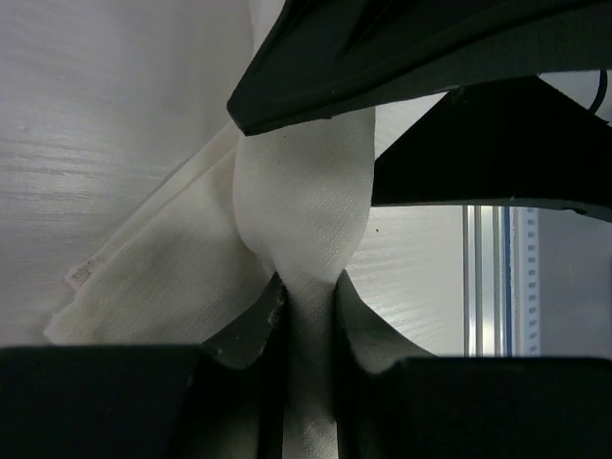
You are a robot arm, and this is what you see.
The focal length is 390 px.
Input: How far apart are the spot at pixel [3, 263] and the spot at pixel [130, 141] in real space, point to point in mm? A rough figure will do. Write numbers in words.
Output: Forty-seven millimetres
Input: How far apart are the spot at pixel [449, 183] and the spot at pixel [456, 320] in real space, point to point in mm? A rough figure will do. Write numbers in words.
Output: One hundred forty-one millimetres
Input: How far apart are the spot at pixel [136, 294] and the spot at pixel [395, 291] in real space, point to point in mm? A rough figure will do. Write numbers in words.
Output: One hundred thirty-three millimetres
Input: camera to the spot at pixel [456, 320] distance pls
(Unit: mm) A rough figure will do. Write numbers in words.
Output: Two hundred forty-nine millimetres
Input: Which has the lower depth value, the spot at pixel [449, 183] or the spot at pixel [130, 141]?
Output: The spot at pixel [130, 141]
Input: How far does the camera sit from the spot at pixel [395, 291] in mm? A rough figure will do. Write numbers in words.
Output: Two hundred five millimetres
Input: closest to cam between the spot at pixel [136, 294] and the spot at pixel [3, 263]?
Output: The spot at pixel [3, 263]
Input: How far away from the viewer does the spot at pixel [55, 313] sit in mm? A rough figure will do. Write numbers in words.
Output: One hundred four millimetres
